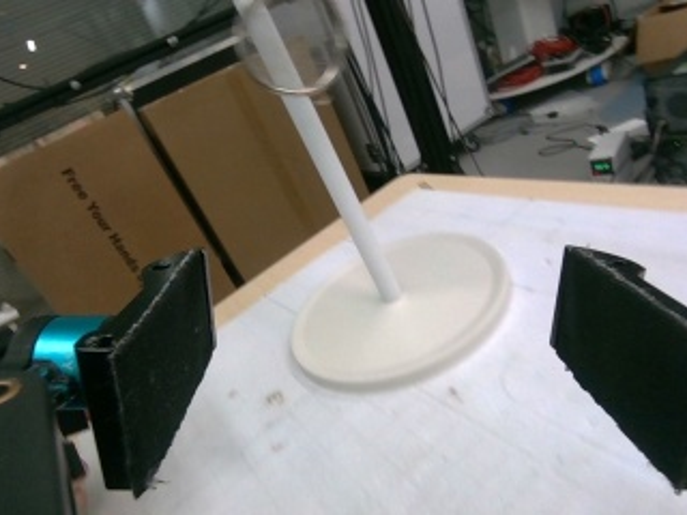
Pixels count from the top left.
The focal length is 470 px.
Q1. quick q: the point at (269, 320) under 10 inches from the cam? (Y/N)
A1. N

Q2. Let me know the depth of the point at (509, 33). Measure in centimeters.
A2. About 278.9 centimeters from the camera.

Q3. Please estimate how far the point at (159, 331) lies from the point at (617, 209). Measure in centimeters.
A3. Estimated: 44.7 centimeters.

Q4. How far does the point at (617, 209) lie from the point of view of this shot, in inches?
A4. Approximately 16.7 inches.

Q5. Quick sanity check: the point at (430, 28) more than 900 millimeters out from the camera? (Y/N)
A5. Y

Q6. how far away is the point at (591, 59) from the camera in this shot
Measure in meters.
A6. That's 2.564 meters.

